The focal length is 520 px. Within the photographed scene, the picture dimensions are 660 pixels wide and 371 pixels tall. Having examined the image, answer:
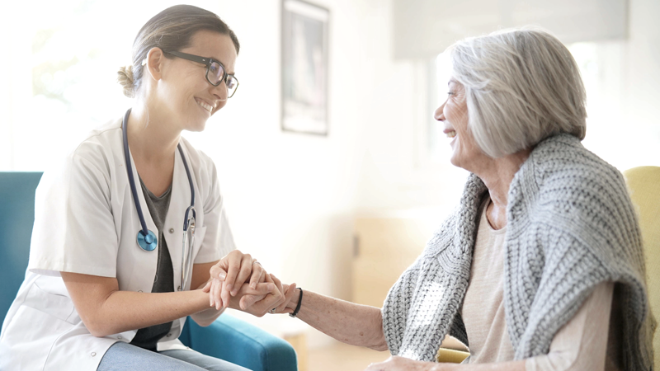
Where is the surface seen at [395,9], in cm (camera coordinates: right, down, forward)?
(52, -139, 411)

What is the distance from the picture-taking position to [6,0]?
2.17 metres

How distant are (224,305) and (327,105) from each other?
2.70m

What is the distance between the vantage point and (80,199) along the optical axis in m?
1.23

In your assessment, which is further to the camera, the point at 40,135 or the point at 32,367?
the point at 40,135

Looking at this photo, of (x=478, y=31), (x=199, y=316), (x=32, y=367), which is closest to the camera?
(x=32, y=367)

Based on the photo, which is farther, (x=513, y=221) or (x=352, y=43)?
(x=352, y=43)

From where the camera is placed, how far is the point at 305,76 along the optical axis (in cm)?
359

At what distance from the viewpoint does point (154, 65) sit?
1.42 m

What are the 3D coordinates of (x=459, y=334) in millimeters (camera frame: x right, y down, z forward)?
(328, 376, 1317)

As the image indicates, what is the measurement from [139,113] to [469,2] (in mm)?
3015

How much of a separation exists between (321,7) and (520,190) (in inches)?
117

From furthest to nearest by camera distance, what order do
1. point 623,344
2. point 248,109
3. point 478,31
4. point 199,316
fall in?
point 478,31, point 248,109, point 199,316, point 623,344

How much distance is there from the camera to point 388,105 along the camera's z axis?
13.9 ft

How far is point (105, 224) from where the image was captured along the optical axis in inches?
49.8

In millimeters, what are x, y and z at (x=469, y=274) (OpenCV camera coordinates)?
(334, 212, 1246)

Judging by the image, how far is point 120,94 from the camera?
8.53 feet

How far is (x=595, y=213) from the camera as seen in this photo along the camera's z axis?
935mm

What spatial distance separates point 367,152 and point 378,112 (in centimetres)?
34

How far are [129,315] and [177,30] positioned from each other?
2.48 ft

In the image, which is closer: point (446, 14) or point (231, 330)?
point (231, 330)

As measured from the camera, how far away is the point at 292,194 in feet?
11.5

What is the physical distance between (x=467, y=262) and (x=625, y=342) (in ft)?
1.17
